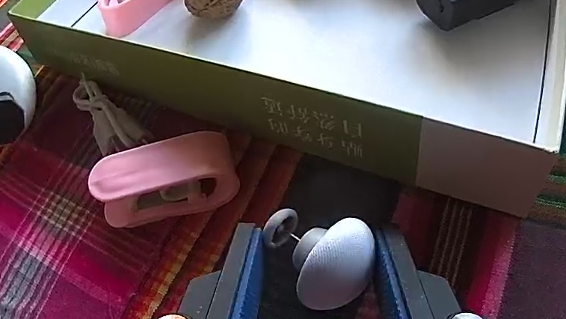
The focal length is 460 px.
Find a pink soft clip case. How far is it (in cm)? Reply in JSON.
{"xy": [181, 175], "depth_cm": 13.3}
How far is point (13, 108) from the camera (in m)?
0.150
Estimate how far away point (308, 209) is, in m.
0.147
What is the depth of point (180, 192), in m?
0.144
